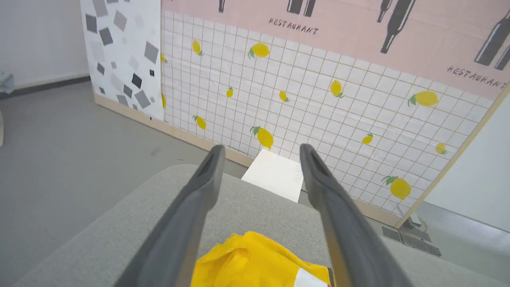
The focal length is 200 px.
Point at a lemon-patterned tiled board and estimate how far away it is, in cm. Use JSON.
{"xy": [280, 94], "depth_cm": 77.0}
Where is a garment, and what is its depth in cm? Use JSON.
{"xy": [247, 262], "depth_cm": 23.2}
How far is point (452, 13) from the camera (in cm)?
50.9
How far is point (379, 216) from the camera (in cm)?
83.3
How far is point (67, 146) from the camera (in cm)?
86.4
